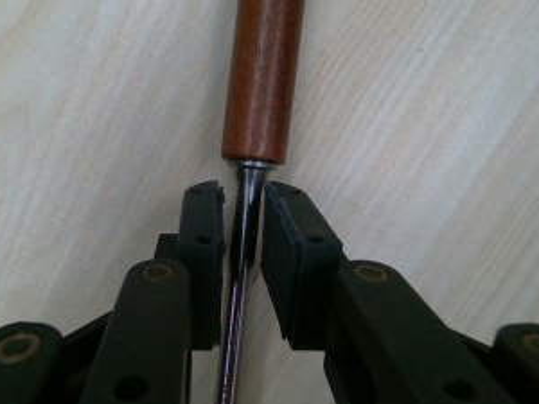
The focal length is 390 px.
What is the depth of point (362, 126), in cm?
11.6
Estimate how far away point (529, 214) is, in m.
0.11
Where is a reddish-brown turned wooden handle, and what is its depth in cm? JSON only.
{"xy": [270, 18], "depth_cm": 9.0}
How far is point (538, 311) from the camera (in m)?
0.12
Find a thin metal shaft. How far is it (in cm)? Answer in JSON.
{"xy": [250, 169], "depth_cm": 9.8}
